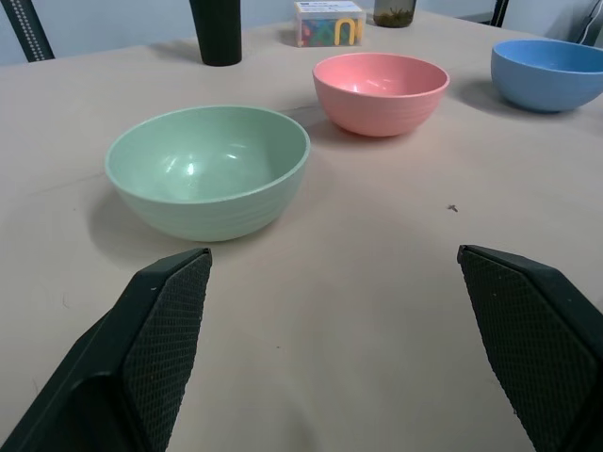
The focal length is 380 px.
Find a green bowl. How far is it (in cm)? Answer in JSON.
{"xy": [208, 169], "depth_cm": 29.5}
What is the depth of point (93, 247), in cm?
24.5
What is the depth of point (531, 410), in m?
0.071
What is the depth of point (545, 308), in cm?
6.7
